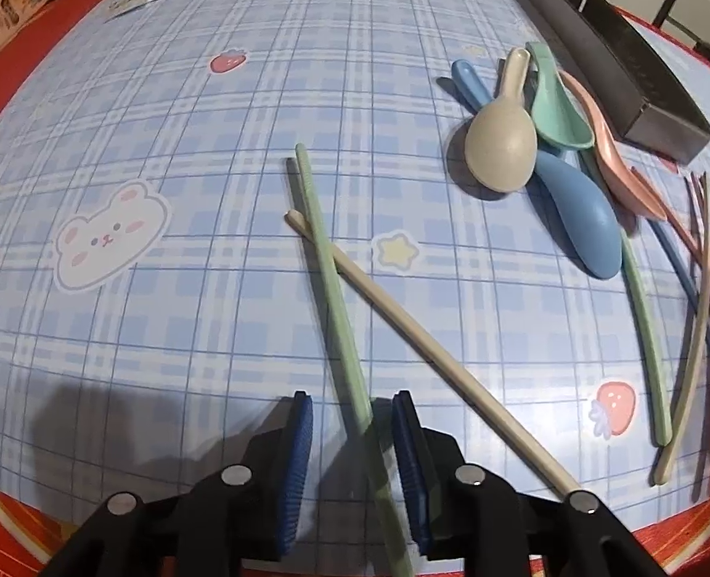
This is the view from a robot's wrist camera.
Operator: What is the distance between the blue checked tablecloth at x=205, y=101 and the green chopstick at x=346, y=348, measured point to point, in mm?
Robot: 168
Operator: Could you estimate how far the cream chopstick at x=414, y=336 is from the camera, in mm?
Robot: 140
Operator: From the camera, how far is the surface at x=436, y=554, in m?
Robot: 0.06
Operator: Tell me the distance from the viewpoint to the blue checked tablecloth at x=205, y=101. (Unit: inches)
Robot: 8
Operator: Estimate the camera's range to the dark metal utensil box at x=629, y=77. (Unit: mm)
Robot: 181
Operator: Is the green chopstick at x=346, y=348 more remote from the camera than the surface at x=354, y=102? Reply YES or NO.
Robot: NO
